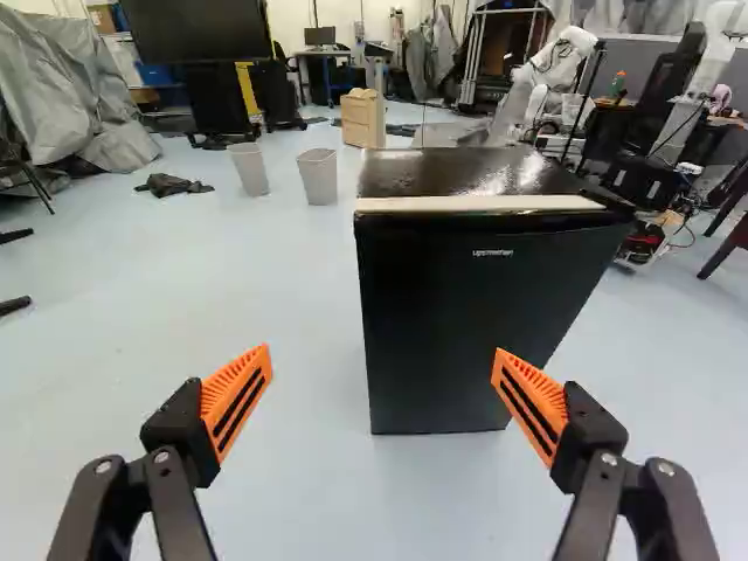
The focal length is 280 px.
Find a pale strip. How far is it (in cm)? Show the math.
Position in the image: (478, 202)
Edge pixels: (355, 206), (597, 203)
Size in the image = √((597 - 355)² + (206 - 203)²) = 242 px
Physical size ≈ 42.4 cm
Distance from the camera = focal length × physical size / size in the image = 280 × 42.4 / 242 = 49.1 cm
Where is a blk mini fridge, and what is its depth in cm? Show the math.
Position in the image: (490, 317)
Edge pixels: (360, 293), (595, 286)
Size in the image = √((595 - 360)² + (293 - 286)²) = 235 px
Physical size ≈ 46.5 cm
Distance from the camera = focal length × physical size / size in the image = 280 × 46.5 / 235 = 55.4 cm
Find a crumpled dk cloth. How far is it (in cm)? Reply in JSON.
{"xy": [174, 185], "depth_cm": 251.9}
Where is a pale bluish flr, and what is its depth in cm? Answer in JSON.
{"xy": [293, 479], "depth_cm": 83.8}
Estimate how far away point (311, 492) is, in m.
0.813
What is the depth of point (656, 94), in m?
1.847
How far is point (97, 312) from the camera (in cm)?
137.3
